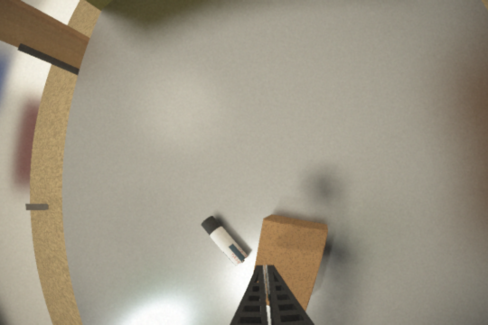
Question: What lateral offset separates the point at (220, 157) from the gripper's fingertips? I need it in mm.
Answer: 37 millimeters to the left

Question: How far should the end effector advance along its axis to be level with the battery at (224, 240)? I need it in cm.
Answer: around 5 centimeters

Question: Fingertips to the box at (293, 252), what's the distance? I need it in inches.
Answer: around 1 inch

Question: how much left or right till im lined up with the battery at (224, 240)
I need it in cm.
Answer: 3 centimeters to the left

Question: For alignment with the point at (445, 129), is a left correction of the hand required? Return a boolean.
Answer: false

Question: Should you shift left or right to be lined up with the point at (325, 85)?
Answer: right

